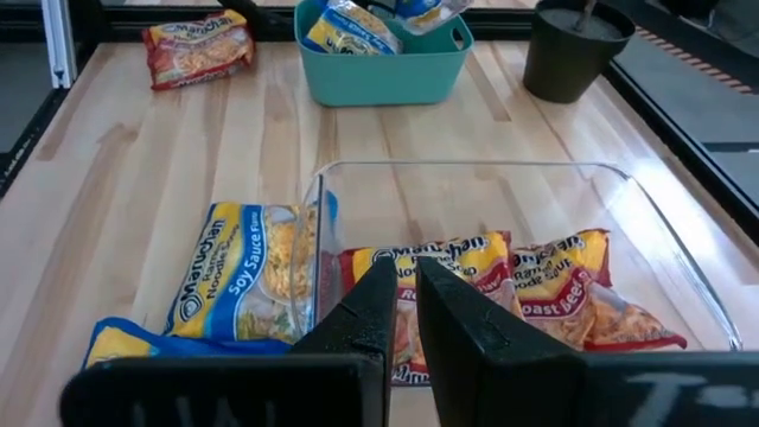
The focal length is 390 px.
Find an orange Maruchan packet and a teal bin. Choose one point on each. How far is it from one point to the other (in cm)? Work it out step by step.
Orange Maruchan packet: at (198, 49), depth ≈ 47.9 cm
Teal bin: at (351, 81), depth ≈ 43.8 cm
Offset in the image plane ≈ 20.1 cm
Depth offset = 47.9 − 43.8 = 4.1 cm
Total distance = √(offset in the image plane² + depth offset²) = √(20.1² + 4.1²) = 20.5 cm
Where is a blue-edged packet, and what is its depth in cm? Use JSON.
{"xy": [120, 339], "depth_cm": 24.2}
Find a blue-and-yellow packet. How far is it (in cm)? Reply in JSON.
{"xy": [349, 31], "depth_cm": 45.2}
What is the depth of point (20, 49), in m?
0.51
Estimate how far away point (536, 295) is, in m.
0.28
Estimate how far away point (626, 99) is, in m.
0.53
